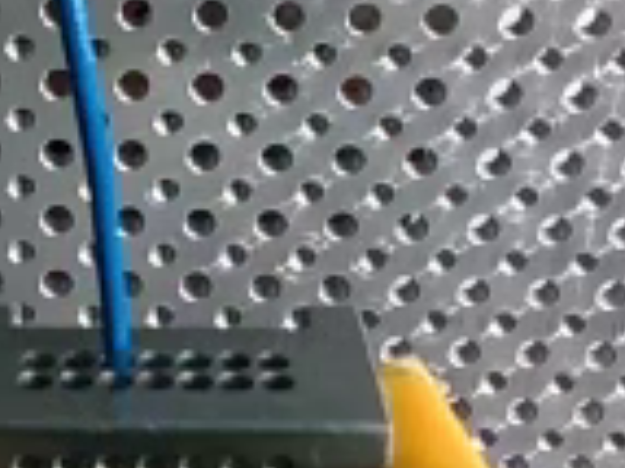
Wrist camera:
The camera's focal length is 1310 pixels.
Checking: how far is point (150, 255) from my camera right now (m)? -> 0.371 m.
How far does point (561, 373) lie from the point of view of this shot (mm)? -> Somewhere near 406 mm.
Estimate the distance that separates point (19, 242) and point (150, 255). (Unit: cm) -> I'd say 3.7 cm.
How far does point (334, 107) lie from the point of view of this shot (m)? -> It's 0.358 m away.
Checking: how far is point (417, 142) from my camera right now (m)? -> Looks like 0.366 m.
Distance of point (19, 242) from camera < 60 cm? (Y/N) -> Y.
